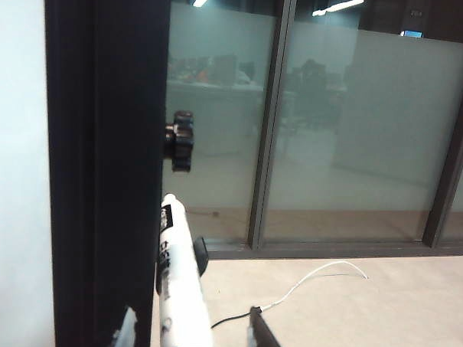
Aligning with the black knob. Lateral correction? Vertical correction in centimeters? left by 0.7 centimeters / up by 3.1 centimeters
How far laterally do the gripper fingers have to travel to be aligned with the marker pen in centimeters? left by 0.5 centimeters
Guess how far the black knob is from the lens. (in centimeters) 11.7 centimeters
How far is the marker pen beyond where the jaws currently end, along the gripper axis in centimeters? 0.9 centimeters
